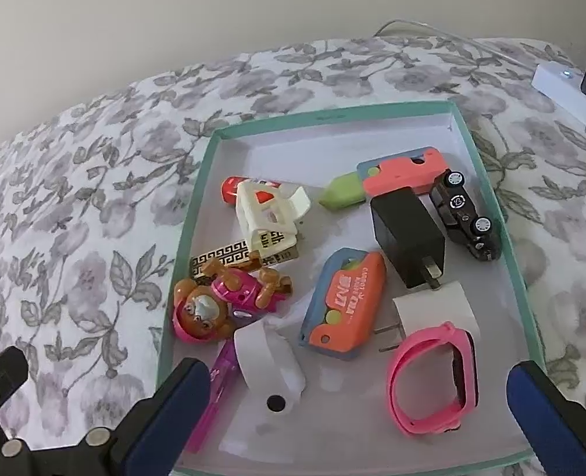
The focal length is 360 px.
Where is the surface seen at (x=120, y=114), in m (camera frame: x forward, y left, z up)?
(0.496, 0.280, 0.194)

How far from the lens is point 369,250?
25.6 cm

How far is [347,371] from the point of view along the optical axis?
21.0cm

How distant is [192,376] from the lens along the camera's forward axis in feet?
0.326

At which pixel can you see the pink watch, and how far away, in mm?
(422,385), 193 mm

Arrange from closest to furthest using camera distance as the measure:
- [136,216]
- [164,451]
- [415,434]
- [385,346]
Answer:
[164,451], [415,434], [385,346], [136,216]

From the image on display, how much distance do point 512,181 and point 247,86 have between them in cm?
33.5

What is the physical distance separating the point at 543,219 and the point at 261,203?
22.2 centimetres

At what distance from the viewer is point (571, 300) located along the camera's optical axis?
7.66 inches

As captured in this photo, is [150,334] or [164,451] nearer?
[164,451]

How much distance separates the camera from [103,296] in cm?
29.7

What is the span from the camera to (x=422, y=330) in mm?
175

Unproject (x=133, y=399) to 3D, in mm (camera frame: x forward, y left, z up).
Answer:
(234, 127, -119)

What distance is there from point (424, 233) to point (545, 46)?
17.77 inches

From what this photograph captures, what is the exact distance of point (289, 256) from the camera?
26.3 centimetres

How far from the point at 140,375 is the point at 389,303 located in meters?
0.195

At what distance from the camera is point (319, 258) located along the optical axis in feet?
0.859

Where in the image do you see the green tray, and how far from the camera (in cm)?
[501,219], 21.1 cm

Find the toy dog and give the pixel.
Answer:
(228,297)
